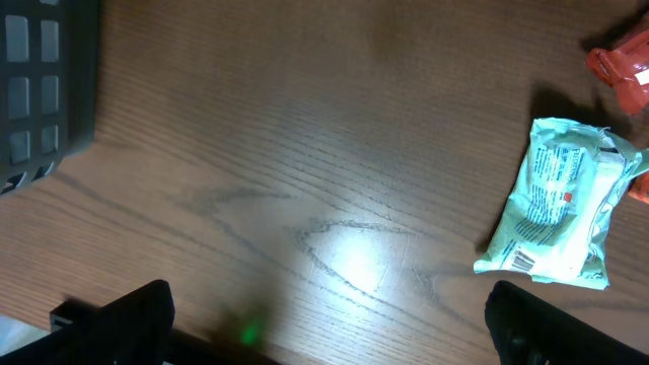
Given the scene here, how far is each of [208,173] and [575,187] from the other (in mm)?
273

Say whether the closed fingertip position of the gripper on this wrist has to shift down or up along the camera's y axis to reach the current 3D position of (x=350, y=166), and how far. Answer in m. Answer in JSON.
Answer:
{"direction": "up", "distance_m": 0.047}

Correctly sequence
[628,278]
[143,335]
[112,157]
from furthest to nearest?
[112,157], [628,278], [143,335]

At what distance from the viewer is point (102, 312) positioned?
0.072 m

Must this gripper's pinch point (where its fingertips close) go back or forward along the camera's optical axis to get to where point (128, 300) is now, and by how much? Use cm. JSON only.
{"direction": "back", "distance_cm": 1.7}

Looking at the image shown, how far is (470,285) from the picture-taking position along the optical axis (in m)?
0.275

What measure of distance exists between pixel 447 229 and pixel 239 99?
198 mm

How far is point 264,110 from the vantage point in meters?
0.264

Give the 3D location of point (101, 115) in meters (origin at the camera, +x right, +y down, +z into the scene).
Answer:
(-0.204, -0.062, 0.295)

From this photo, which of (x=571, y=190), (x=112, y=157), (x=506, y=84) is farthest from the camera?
(x=112, y=157)

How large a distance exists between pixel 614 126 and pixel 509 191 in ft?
0.253

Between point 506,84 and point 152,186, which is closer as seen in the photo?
point 506,84

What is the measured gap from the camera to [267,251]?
0.997 feet

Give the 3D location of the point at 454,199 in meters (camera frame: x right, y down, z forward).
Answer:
(0.099, 0.012, 0.256)

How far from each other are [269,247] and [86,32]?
23.0cm

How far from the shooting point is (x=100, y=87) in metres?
0.287

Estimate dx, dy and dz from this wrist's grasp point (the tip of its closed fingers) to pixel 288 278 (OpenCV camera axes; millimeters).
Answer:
(-35, 55, 213)

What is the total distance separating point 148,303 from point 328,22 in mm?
216

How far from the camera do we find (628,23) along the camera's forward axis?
0.667 ft

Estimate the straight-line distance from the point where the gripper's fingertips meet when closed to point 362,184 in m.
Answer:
0.177

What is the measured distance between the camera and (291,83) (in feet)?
0.833

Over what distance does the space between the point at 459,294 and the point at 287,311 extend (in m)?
0.160

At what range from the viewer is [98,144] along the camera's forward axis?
0.305m

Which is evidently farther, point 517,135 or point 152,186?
point 152,186

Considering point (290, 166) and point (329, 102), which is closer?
point (329, 102)

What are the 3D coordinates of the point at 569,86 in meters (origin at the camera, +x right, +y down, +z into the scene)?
(0.163, -0.065, 0.219)

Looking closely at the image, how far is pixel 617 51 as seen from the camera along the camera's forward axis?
193 mm
